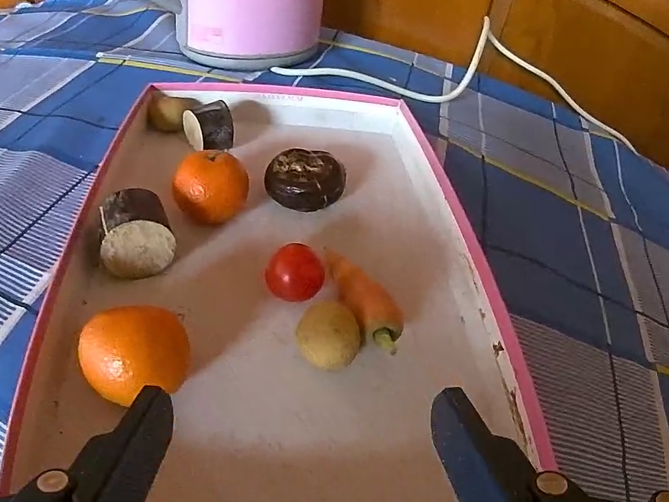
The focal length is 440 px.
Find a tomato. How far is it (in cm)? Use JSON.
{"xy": [294, 276], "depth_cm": 18.6}
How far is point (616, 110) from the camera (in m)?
0.434
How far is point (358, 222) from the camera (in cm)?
24.3
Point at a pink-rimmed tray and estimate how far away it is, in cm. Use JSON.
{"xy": [302, 487], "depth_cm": 14.4}
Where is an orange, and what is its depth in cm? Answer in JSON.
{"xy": [134, 348], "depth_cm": 13.6}
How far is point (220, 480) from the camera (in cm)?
14.2
